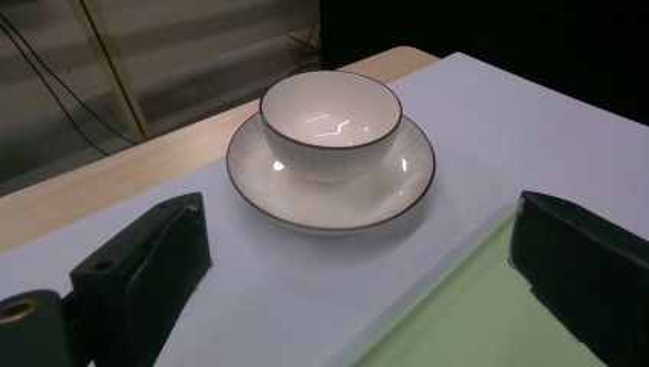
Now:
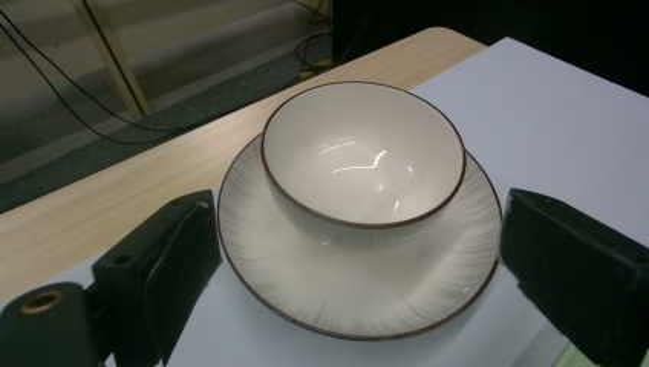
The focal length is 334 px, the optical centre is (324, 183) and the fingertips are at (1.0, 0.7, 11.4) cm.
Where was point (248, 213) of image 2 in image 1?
[250, 167]
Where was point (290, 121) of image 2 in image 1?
[280, 99]
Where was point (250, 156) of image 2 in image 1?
[249, 127]
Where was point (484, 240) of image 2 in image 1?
[423, 177]
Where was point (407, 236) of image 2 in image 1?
[365, 165]
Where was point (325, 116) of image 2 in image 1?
[306, 96]
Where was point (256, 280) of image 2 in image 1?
[257, 202]
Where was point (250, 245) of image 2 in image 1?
[252, 185]
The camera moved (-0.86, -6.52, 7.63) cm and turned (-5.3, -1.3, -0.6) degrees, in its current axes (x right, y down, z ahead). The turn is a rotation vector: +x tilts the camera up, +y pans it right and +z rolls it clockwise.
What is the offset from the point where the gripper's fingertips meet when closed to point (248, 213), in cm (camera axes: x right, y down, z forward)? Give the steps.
Match in image 1: (250, 167)
Lens distortion: small
Without the rotation = (250, 167) rotated by (5.3, 1.3, 0.6) degrees = (258, 135)
Shift in y = 135 - 213 = -78 px
Pixels from centre = 135 - 183 = -48 px
Depth = (focal length * move down - pixels from centre * move ahead) / shift = (334 * (-6.52) - (-48) * 7.63) / (-78) = (-2177.68 - (-366.24)) / (-78) = -1811.44 / (-78) = 23.2 cm
Right of the camera = (x - centre x) * depth / focal length = (248 - 324) * 23.2 / 334 = -5.3 cm
Down from the camera = (y - centre y) * depth / focal length = (213 - 183) * 23.2 / 334 = 2.1 cm
Offset = (right, down, depth) - fingertips = (-5.3, 2.1, 23.2) - (1.0, 0.7, 11.4) = (-6.3, 1.4, 11.8) cm
If I closed now, would that point be between the fingertips? no
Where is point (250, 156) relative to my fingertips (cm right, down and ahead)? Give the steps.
Match in image 1: (249, 127)
Lens distortion: small
Without the rotation = (249, 127) rotated by (5.3, 1.3, 0.6) degrees = (256, 94)
Shift in y = 94 - 156 = -62 px
Pixels from centre = 94 - 183 = -89 px
Depth = (focal length * move down - pixels from centre * move ahead) / shift = (334 * (-6.52) - (-89) * 7.63) / (-62) = (-2177.68 - (-679.07)) / (-62) = -1498.61 / (-62) = 24.2 cm
Right of the camera = (x - centre x) * depth / focal length = (250 - 324) * 24.2 / 334 = -5.4 cm
Down from the camera = (y - centre y) * depth / focal length = (156 - 183) * 24.2 / 334 = -2.0 cm
Offset = (right, down, depth) - fingertips = (-5.4, -2.0, 24.2) - (1.0, 0.7, 11.4) = (-6.4, -2.7, 12.8) cm
If I closed now, would that point be between the fingertips? no
